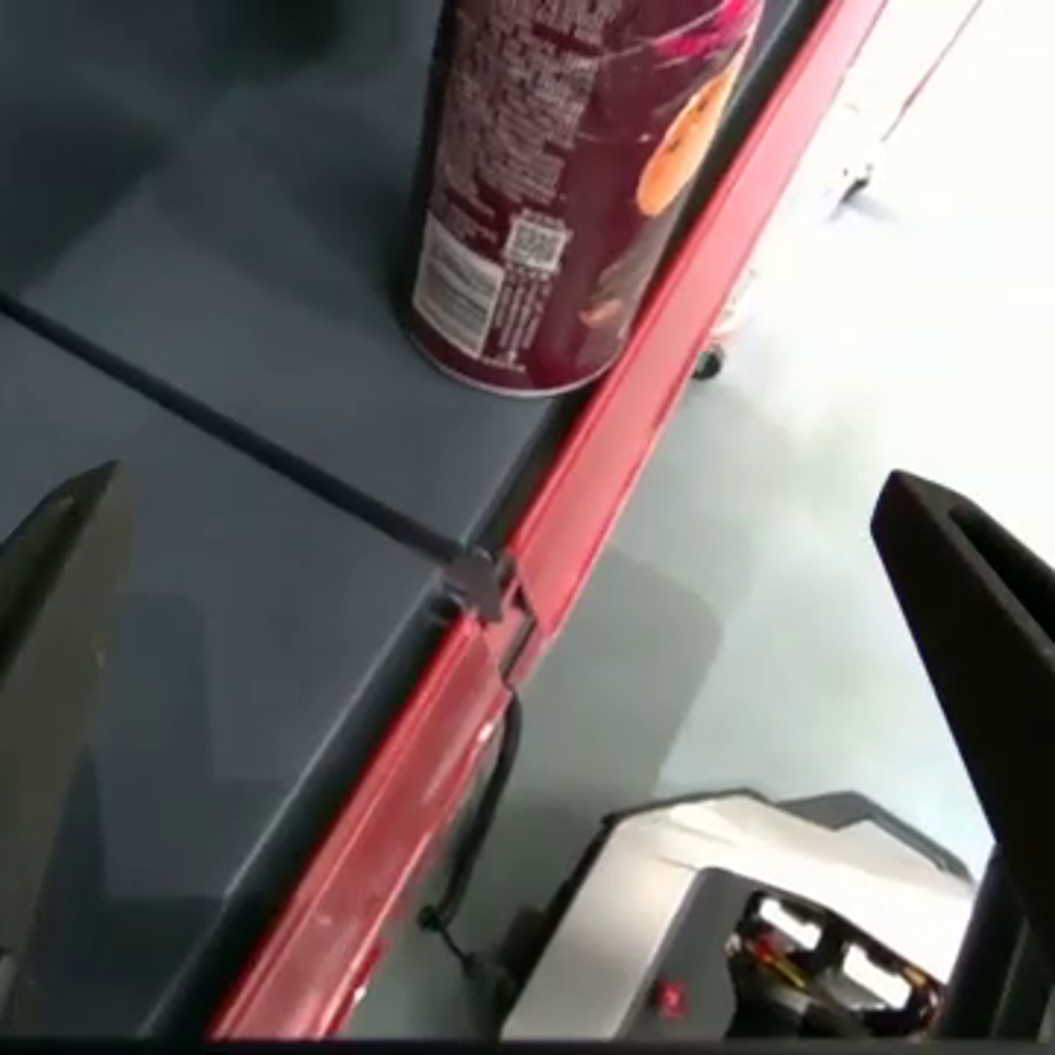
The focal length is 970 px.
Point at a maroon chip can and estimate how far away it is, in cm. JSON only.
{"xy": [578, 101], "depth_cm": 18.0}
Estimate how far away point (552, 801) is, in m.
1.11
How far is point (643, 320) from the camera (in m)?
0.29
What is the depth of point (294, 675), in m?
0.22
